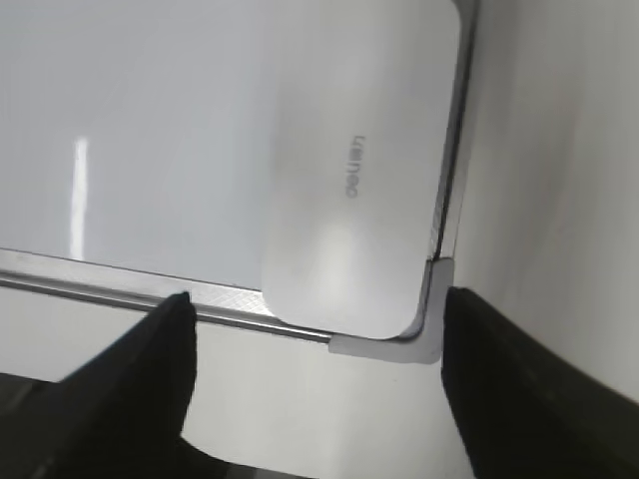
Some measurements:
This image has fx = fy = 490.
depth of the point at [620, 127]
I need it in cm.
Maybe 20.2 cm.

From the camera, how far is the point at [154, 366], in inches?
Close to 3.6 in.

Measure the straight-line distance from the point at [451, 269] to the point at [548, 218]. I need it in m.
It's about 0.048 m.

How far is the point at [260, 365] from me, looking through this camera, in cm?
The depth is 23.6 cm.

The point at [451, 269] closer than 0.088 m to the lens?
no

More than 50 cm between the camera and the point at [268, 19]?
no

